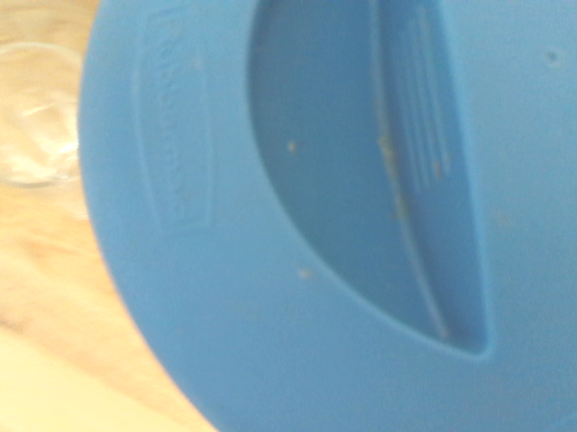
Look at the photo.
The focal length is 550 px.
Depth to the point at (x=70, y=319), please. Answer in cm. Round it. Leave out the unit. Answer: 41
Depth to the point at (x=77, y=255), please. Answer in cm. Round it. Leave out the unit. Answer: 42
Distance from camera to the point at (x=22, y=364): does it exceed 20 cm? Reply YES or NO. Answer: YES
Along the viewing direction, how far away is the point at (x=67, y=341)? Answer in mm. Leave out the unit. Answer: 406
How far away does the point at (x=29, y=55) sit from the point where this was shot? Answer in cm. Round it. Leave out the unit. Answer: 44
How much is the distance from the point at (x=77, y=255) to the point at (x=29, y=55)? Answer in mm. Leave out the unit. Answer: 164
